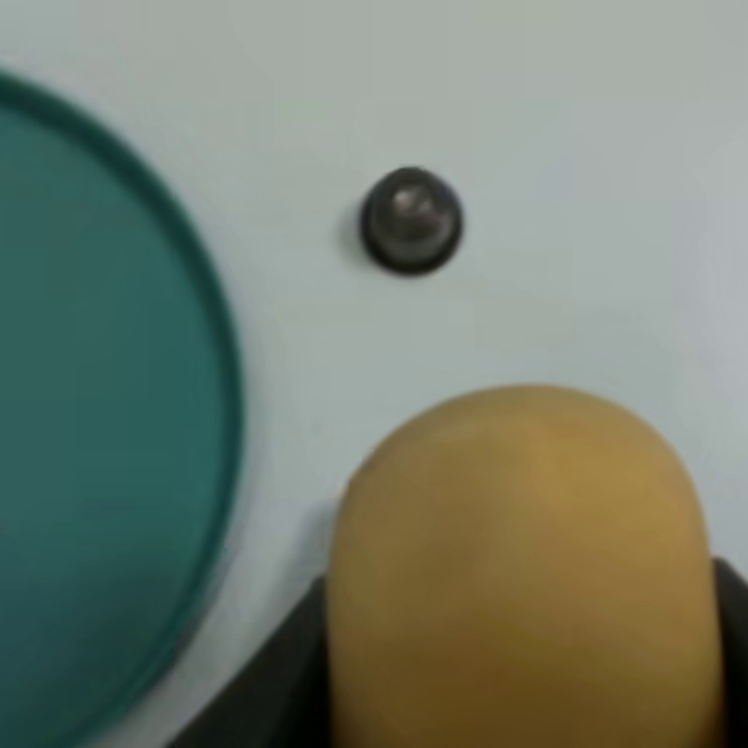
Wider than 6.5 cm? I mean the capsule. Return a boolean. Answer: false
